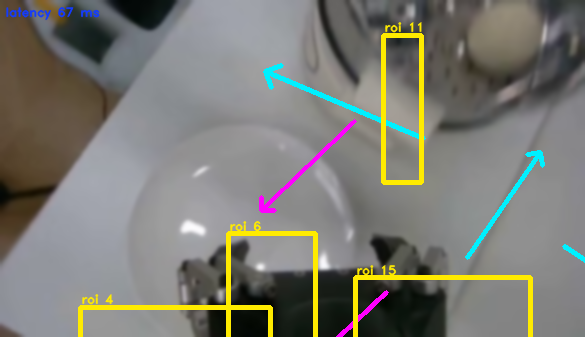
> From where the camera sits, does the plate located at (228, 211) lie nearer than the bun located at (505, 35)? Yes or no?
No.
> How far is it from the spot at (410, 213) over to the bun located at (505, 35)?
Approximately 26.6 centimeters.
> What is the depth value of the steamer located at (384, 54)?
Approximately 26.7 centimeters.
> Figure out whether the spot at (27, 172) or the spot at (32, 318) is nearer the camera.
The spot at (32, 318).
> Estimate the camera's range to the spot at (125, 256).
Approximately 41.1 centimeters.
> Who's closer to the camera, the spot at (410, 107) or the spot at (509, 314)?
The spot at (410, 107).
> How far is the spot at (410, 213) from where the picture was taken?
Approximately 47.4 centimeters.
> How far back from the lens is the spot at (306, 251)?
Approximately 44.4 centimeters.
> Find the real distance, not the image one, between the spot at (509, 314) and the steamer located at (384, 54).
Approximately 46.5 centimeters.
